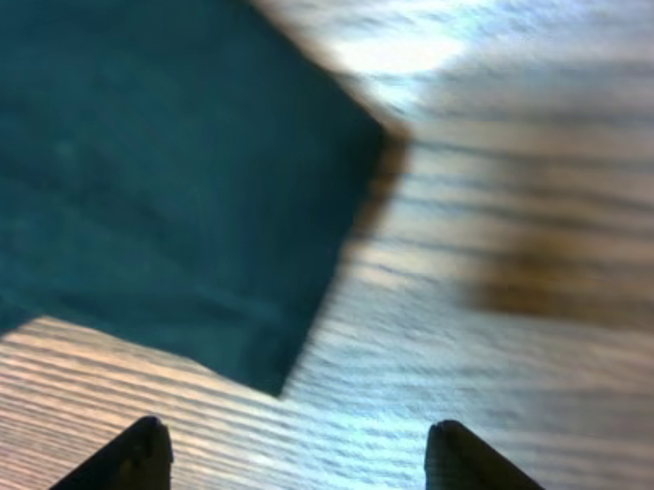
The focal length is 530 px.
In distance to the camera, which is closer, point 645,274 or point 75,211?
point 645,274

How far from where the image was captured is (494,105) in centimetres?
11.3

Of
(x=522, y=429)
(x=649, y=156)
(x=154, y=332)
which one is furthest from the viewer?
(x=154, y=332)

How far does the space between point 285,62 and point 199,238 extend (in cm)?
4.9

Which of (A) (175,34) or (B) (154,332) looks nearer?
(A) (175,34)

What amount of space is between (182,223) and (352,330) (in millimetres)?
52

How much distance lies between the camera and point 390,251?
126 millimetres

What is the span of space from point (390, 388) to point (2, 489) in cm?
15.6

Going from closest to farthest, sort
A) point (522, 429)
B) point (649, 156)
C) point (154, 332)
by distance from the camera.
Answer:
point (649, 156), point (522, 429), point (154, 332)

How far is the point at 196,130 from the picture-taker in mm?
129

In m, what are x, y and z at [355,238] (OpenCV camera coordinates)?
(0.007, -0.002, 0.128)

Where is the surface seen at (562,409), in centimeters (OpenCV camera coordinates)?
(5.5, 3.8, 12.4)

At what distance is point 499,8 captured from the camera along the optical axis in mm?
109

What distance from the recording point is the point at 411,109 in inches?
4.62

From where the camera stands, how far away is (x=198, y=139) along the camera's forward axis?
12.9cm

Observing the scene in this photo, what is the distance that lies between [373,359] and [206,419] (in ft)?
0.182

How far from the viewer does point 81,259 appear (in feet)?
0.481

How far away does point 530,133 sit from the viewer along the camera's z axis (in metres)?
0.112

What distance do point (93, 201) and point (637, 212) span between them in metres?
0.131

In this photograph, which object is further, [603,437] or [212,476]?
[212,476]

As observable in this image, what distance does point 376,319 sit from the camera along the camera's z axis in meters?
0.131

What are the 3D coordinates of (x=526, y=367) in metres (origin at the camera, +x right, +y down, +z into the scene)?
(0.046, 0.029, 0.124)

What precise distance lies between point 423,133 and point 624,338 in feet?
0.205
